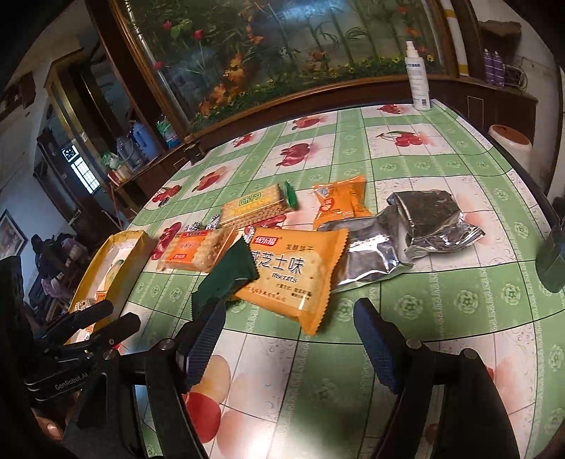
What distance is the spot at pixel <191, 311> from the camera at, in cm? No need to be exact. 20
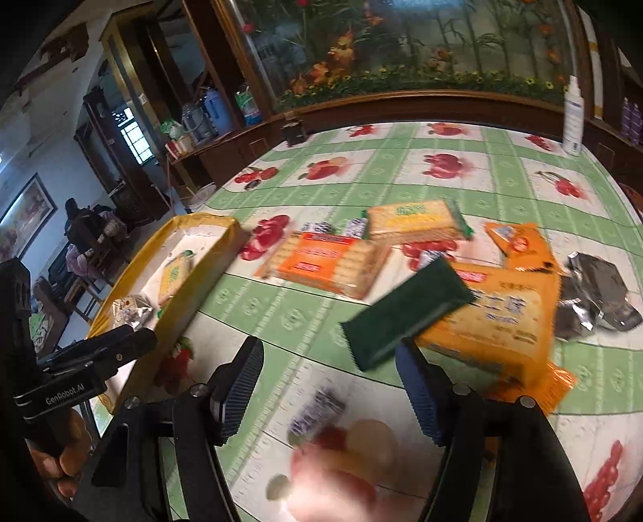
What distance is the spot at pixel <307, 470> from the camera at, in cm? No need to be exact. 12
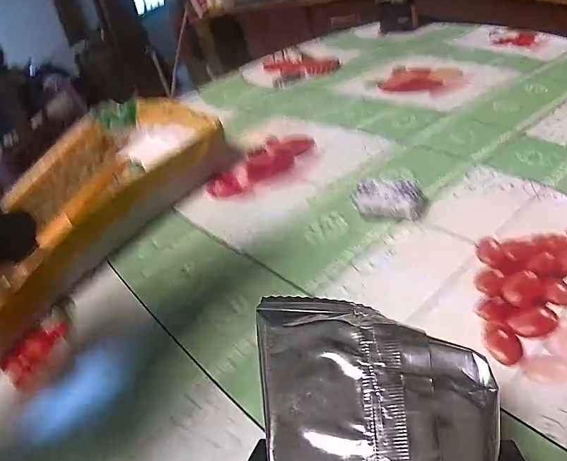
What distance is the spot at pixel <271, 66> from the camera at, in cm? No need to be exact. 54
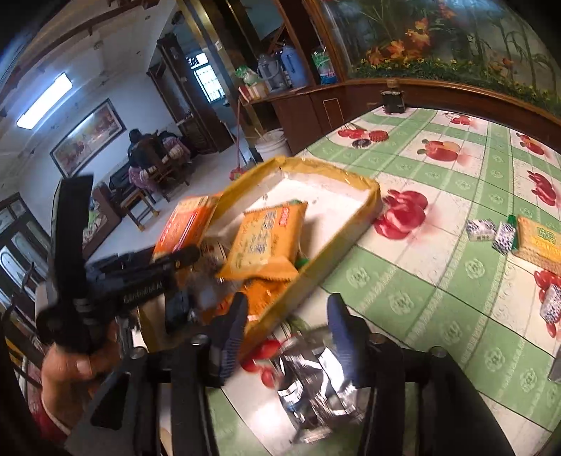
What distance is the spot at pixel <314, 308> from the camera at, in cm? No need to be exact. 18
